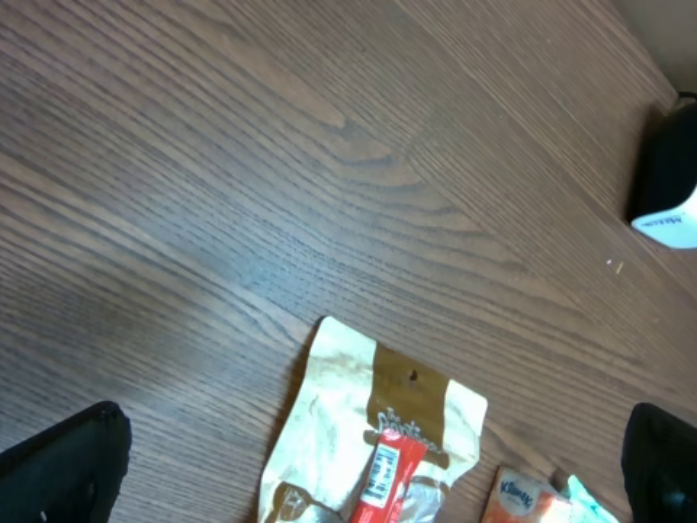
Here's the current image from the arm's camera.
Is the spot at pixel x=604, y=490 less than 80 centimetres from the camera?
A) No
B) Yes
B)
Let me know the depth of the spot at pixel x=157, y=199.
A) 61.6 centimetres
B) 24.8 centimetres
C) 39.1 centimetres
B)
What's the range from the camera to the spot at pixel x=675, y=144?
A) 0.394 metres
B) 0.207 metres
A)
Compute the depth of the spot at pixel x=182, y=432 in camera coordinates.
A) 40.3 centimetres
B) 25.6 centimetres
B)
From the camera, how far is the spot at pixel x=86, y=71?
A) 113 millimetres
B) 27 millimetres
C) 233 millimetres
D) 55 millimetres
C)
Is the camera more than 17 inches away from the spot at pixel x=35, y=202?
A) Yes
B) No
B)
